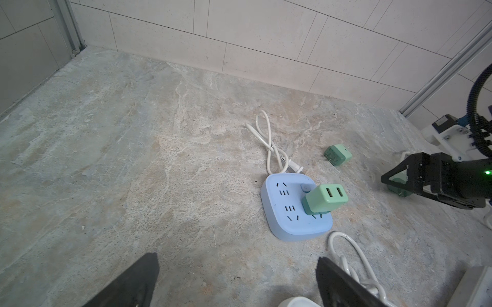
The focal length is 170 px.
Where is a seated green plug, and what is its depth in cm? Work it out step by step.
Location: (323, 198)
Opposite edges: (304, 208), (343, 188)
Apparent size = √((343 − 304)² + (208 − 188)²) = 44 px
True size ≈ 5.9 cm
Distance from the camera = focal length × true size / apparent size = 170 × 5.9 / 44 = 22.8 cm
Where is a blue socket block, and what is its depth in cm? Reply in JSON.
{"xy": [287, 212], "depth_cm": 24.7}
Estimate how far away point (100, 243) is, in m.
0.20
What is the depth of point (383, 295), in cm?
20.7
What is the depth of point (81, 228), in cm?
20.3
